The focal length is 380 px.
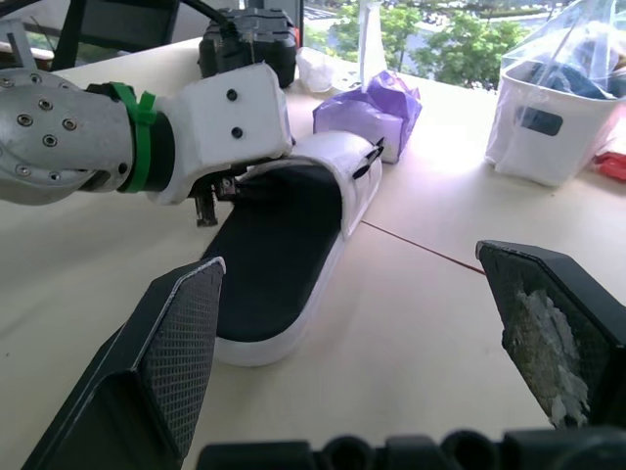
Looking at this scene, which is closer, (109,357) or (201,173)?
(109,357)

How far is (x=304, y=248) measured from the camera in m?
0.239

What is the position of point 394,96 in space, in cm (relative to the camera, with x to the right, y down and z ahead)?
(7.9, -14.3, 37.7)

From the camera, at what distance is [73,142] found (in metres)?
0.162

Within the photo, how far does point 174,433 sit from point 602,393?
0.072m

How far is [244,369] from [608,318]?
173 mm

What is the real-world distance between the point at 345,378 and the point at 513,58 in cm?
36.2

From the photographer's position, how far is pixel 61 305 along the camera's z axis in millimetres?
225

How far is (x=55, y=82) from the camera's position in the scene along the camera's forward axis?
0.530 ft

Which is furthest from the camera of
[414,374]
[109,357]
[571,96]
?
[571,96]

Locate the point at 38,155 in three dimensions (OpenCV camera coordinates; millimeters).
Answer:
(-114, -35, 153)

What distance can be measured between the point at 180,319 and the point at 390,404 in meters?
0.151

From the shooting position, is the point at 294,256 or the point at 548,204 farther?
the point at 548,204

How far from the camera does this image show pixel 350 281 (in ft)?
0.833

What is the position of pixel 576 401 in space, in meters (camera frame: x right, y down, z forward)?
(0.044, 0.028, 0.064)

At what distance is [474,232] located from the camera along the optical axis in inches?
12.15

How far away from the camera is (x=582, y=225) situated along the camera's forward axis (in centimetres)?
32.9

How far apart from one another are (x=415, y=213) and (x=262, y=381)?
0.193 m

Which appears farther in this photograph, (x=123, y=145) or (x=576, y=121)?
(x=576, y=121)

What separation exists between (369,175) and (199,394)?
0.240 m

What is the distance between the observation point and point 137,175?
19.1 centimetres

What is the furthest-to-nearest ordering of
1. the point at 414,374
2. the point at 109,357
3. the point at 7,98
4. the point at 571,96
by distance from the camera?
the point at 571,96, the point at 414,374, the point at 7,98, the point at 109,357

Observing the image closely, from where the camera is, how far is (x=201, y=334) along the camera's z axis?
0.083 m
